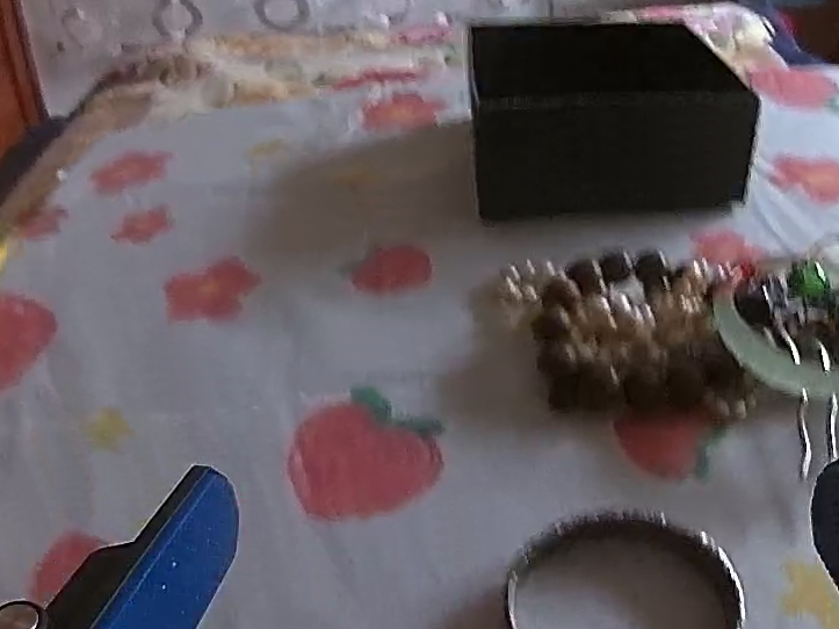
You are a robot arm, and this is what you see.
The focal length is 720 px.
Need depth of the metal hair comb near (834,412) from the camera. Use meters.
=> 0.221 meters
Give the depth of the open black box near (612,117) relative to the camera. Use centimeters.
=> 29.6 centimeters
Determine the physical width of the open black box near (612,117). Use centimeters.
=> 12.5 centimeters
